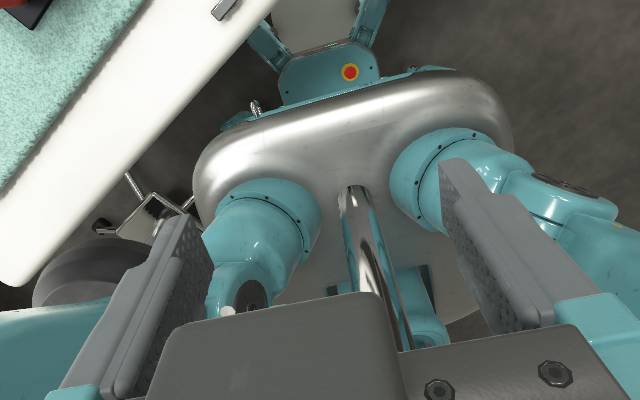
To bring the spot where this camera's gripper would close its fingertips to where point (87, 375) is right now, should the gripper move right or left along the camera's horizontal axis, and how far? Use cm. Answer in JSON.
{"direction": "left", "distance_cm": 5.4}

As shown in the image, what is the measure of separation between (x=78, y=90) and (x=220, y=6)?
0.869 feet

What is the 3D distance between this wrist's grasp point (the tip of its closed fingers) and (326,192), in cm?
43.7

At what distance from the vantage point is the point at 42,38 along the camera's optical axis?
0.560m

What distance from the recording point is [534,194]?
15.67 inches

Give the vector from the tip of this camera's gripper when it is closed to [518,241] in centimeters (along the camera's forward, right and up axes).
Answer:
(-5.7, 5.1, -0.4)

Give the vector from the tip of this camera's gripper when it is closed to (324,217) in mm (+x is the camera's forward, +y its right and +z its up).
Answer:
(459, 7, -20)

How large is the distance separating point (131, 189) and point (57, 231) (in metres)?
0.841

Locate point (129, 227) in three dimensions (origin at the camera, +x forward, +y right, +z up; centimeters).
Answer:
(147.7, -70.3, -10.1)

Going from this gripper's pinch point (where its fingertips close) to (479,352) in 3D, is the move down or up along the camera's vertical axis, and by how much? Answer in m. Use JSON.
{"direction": "down", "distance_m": 0.019}

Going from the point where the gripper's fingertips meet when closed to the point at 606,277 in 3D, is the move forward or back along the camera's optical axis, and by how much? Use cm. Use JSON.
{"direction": "forward", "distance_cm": 13.8}

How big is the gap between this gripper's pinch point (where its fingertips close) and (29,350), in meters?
0.236

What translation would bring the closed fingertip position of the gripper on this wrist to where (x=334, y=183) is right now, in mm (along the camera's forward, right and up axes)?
(431, 22, 31)

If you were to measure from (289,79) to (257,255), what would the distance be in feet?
2.384

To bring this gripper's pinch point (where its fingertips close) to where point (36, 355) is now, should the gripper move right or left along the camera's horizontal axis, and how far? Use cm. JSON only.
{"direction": "left", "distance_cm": 18.8}

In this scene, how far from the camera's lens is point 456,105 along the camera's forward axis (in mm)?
539

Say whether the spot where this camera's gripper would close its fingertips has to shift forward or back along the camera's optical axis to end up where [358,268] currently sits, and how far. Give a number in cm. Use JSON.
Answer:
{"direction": "forward", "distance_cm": 28.0}

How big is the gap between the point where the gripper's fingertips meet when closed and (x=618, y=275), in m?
0.253

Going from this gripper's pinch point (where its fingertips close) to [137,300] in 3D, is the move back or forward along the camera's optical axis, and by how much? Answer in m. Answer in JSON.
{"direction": "back", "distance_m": 0.043}

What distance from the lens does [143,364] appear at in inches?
4.08
